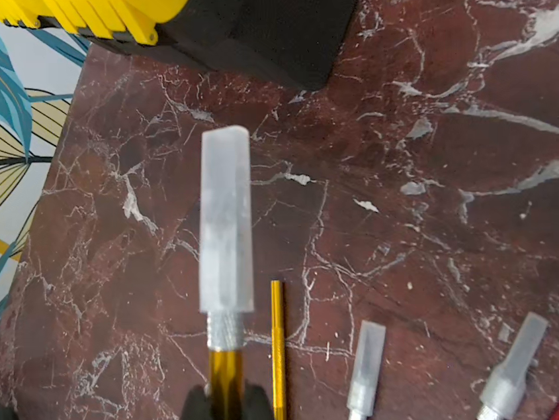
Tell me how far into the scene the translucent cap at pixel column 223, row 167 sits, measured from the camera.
9.6 cm.

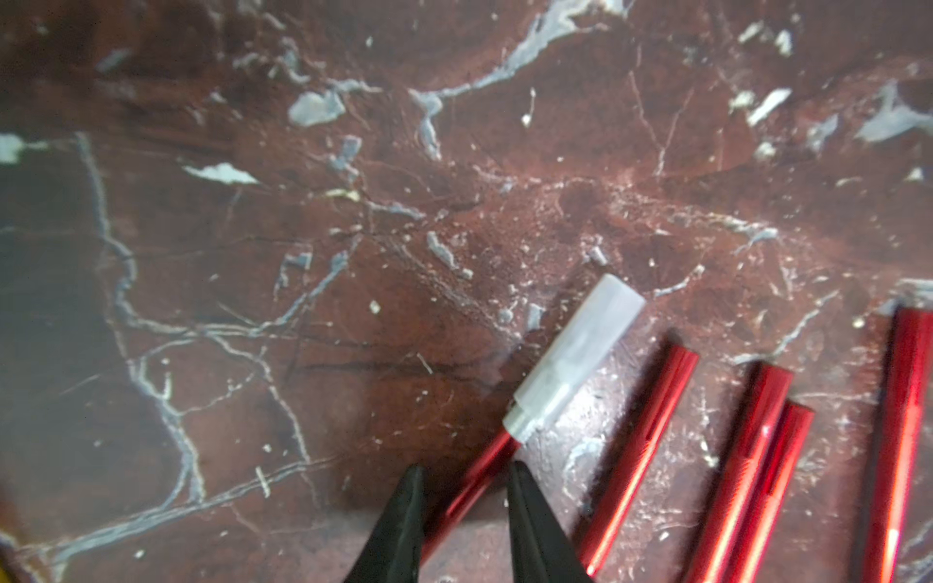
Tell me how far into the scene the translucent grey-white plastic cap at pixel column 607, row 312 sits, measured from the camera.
9.2 cm.

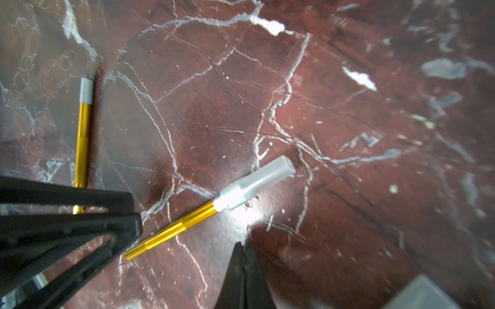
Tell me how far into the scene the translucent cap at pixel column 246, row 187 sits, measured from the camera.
9.3 cm.

